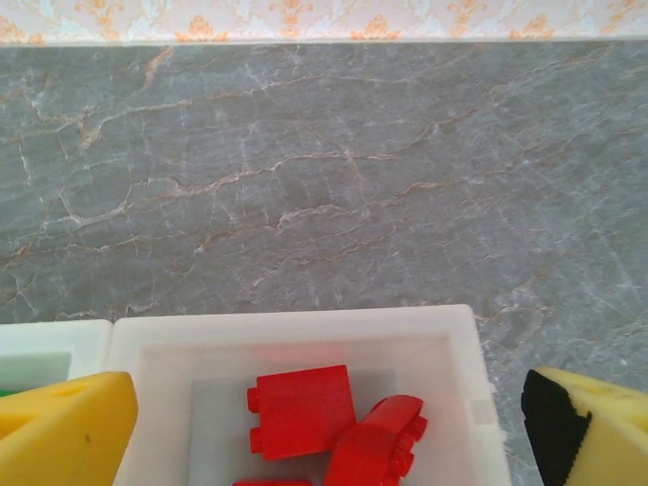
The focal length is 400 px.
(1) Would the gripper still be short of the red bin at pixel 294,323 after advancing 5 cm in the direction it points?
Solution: No.
